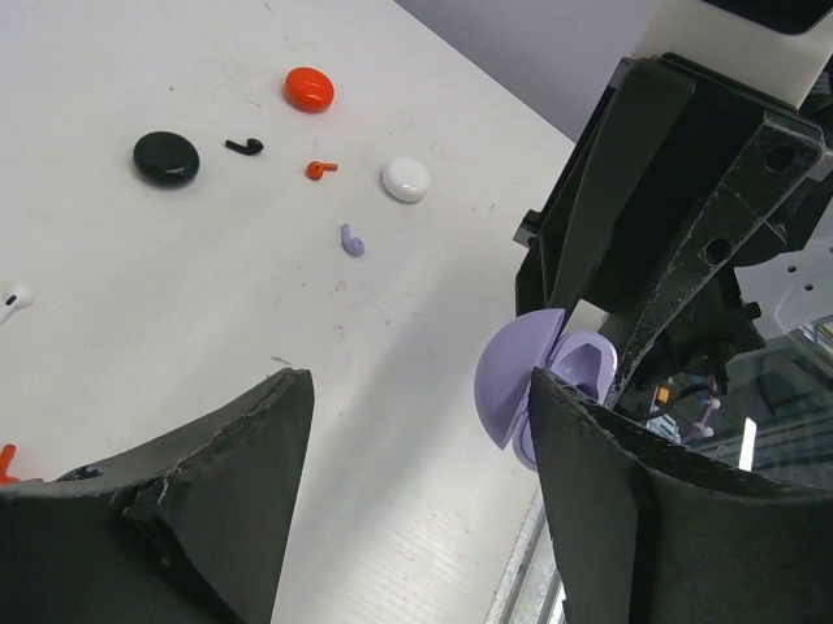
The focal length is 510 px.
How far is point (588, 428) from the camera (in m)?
0.095
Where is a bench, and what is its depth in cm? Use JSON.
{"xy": [197, 299], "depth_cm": 38.5}
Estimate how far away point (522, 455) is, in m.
0.162
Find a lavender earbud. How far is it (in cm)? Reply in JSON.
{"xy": [353, 243], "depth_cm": 45.4}
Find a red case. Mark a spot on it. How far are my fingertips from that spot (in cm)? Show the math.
Where the fingertips would meet: pixel (417, 378), depth ≈ 14.9 cm
Red case: pixel (310, 89), depth ≈ 50.0 cm
Forward = object depth - fingertip depth = 50.0 - 14.9 = 35.1 cm
Right of the fingertips ≈ -10.5 cm
Down from the fingertips ≈ -24.3 cm
Total distance = √(forward² + right² + down²) = √(35.1² + (-10.5)² + (-24.3)²) = 44.0 cm
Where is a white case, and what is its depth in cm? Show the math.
Pixel: (405, 180)
Opposite edges: (382, 168), (428, 191)
Apparent span = √((428 - 382)² + (191 - 168)²) = 51 px
Real span ≈ 5.0 cm
Depth = focal length × real span / apparent span = 510 × 5.0 / 51 = 50.0 cm
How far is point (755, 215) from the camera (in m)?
0.163
